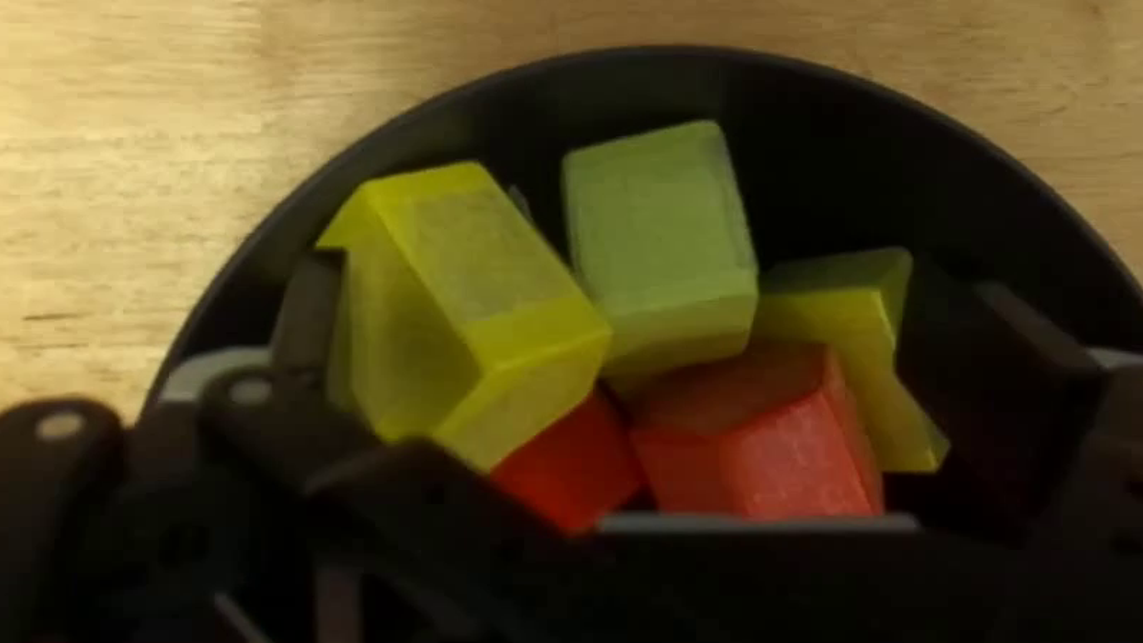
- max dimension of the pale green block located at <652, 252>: 4cm
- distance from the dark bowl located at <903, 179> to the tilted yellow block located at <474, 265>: 7cm
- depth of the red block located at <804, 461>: 17cm
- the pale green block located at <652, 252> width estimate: 3cm
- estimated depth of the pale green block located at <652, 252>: 18cm
